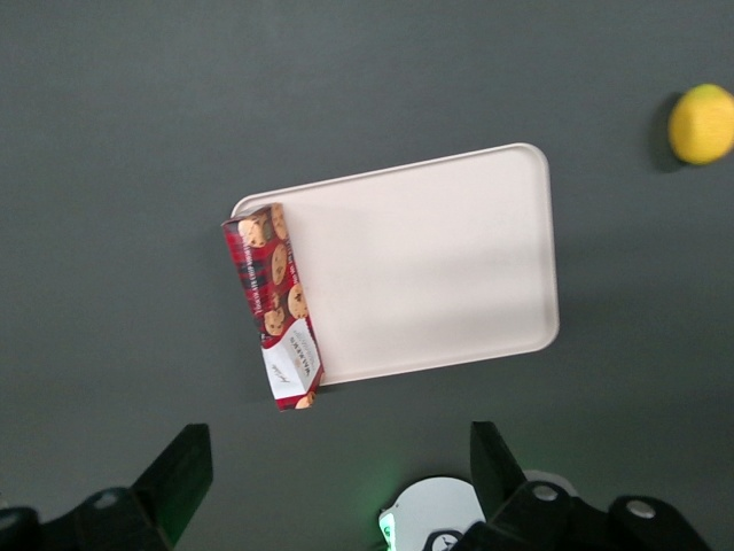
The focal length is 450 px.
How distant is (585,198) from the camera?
17.95 inches

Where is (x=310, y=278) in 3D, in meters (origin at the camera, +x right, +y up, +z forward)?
(-0.066, 0.003, 0.488)

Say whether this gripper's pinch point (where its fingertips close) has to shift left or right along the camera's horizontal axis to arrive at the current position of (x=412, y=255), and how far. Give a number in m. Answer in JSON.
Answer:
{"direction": "right", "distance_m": 0.057}

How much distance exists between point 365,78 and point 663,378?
0.48 meters

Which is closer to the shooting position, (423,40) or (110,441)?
(423,40)

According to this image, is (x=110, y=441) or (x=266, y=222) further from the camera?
(x=110, y=441)

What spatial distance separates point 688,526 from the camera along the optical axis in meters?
0.09

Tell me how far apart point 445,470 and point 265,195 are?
0.41 meters

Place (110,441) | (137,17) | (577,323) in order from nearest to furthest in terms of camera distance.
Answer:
(137,17), (577,323), (110,441)

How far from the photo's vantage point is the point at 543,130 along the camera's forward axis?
435 millimetres

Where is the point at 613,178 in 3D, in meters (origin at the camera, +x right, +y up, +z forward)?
(0.246, 0.104, 0.449)

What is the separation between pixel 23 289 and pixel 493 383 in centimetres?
55.6

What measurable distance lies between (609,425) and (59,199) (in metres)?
0.68

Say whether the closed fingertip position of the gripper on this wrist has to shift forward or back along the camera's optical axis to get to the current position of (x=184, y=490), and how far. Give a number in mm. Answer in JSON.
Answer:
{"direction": "back", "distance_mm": 36}

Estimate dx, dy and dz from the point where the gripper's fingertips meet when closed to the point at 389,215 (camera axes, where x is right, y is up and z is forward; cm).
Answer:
(3.2, 12.1, 29.9)

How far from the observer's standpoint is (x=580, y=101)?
42.7cm

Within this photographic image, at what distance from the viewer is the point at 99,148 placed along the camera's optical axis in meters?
0.45

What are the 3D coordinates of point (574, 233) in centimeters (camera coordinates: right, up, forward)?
(21.6, 5.1, 47.0)

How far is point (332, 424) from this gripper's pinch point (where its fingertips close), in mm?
418

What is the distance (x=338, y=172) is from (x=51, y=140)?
0.971 ft

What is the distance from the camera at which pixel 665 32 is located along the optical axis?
40.9 cm

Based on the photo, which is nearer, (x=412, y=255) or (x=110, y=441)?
(x=412, y=255)

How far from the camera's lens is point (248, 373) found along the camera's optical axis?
0.54 meters

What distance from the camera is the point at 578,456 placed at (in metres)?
0.56

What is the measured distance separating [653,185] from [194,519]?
2.289ft

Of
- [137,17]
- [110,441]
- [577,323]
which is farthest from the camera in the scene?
[110,441]

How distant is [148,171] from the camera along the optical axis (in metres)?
0.45
